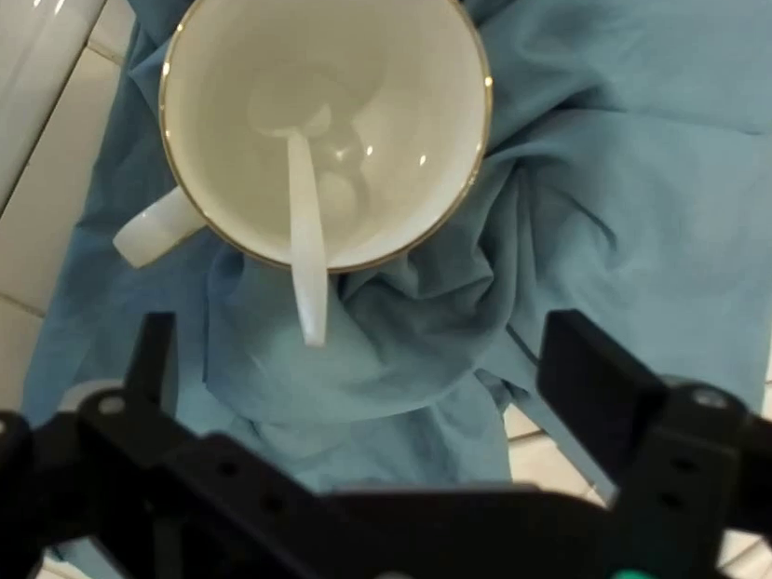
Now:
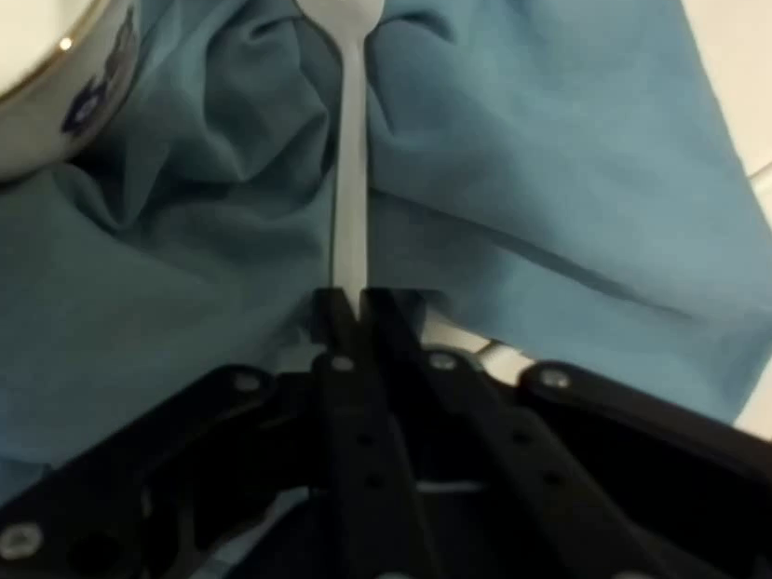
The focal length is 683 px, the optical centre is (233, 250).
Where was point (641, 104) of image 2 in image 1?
[721, 315]
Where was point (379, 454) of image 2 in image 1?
on the gripper
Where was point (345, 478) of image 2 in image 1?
on the gripper
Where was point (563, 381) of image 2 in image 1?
on the gripper
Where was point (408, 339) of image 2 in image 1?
on the gripper
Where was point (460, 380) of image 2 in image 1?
on the gripper
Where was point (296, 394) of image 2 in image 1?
on the gripper
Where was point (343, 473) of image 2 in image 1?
on the gripper
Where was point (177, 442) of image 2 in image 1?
on the gripper
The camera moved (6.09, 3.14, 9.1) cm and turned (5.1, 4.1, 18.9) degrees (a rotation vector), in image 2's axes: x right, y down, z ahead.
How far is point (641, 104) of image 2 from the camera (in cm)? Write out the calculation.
Same point in image 1: (721, 315)
Lens distortion: small
Corrected for the turn = (721, 315) rotated by (-5.1, -4.1, -18.9) degrees = (657, 224)
Shift in y = 224 - 104 = 120 px
Pixels from centre = 224 - 250 = -26 px
Depth = (focal length × move down - pixels from centre × move ahead) / shift = (683 × 3.14 - (-26) × 9.1) / 120 = (2144.62 - (-236.6)) / 120 = 2381.22 / 120 = 19.8 cm
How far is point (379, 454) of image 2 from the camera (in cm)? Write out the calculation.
Same point in image 1: it moves with the camera, so can't triangulate
Depth by eye ≈ 9.4 cm
